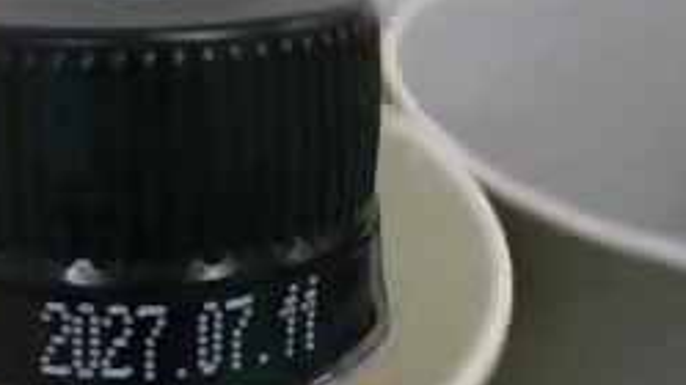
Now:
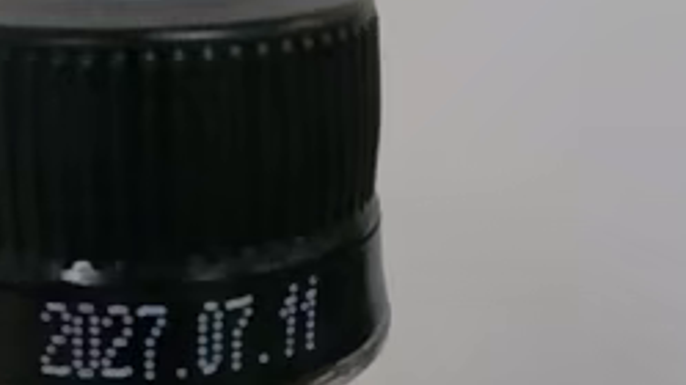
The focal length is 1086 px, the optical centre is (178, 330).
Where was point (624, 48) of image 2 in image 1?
out of view
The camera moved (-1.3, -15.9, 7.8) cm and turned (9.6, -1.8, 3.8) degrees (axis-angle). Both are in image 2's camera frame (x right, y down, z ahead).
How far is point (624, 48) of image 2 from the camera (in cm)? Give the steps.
Match in image 1: out of view, so can't triangulate
Estimated depth ≈ 32.2 cm
